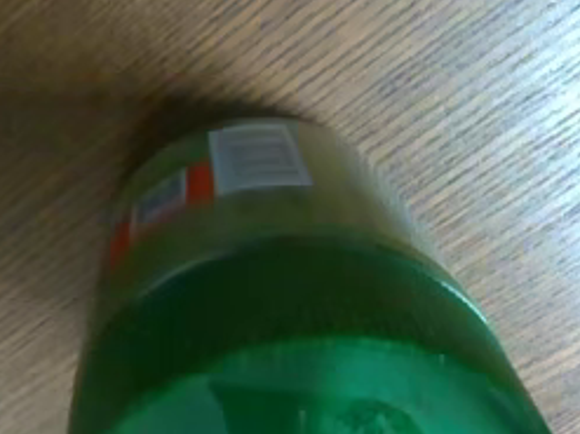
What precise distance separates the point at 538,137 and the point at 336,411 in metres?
0.103

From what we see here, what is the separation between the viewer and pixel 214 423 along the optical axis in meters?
0.088

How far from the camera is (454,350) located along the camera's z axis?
90 millimetres

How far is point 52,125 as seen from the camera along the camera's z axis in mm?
155

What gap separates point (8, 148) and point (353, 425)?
101mm

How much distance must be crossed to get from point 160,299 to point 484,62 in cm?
9.5

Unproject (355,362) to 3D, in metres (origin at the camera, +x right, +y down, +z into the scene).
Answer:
(0.007, 0.016, 0.087)

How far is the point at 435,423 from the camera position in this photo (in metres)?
0.092

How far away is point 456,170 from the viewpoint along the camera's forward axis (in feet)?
0.566

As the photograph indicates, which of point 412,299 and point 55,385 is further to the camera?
point 55,385

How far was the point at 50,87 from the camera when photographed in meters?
0.152

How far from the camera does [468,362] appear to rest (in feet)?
0.296

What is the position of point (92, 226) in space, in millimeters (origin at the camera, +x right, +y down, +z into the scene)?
(-44, 2, 166)

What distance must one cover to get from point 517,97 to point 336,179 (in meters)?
0.059

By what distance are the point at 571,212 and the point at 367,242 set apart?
9.2cm

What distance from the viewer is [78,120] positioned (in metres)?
0.156

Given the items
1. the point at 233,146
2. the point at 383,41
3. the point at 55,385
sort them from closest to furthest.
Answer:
the point at 233,146 < the point at 383,41 < the point at 55,385

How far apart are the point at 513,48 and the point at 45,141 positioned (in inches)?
3.89

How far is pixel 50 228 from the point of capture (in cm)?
16.5

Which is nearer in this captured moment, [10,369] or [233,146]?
[233,146]

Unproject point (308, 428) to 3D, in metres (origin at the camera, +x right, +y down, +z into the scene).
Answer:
(0.002, 0.024, 0.090)

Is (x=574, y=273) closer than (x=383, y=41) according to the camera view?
No

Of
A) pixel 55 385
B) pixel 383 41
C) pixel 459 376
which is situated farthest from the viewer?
pixel 55 385
